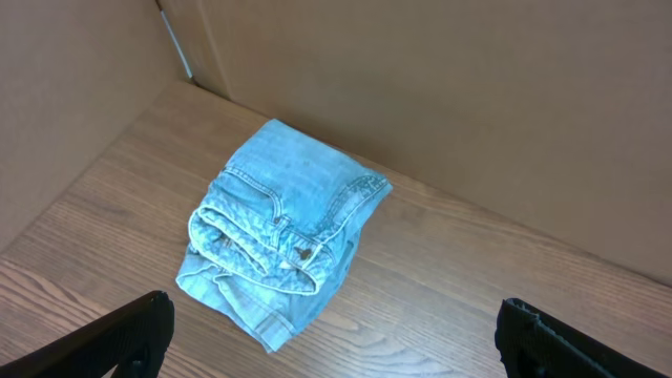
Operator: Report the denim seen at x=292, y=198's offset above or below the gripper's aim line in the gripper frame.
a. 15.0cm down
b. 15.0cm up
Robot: a
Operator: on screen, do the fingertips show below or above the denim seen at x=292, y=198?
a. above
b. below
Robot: b
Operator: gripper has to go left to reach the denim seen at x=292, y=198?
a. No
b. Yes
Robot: b
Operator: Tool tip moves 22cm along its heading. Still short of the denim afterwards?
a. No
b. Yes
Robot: b
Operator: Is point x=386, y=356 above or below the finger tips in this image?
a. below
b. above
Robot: a
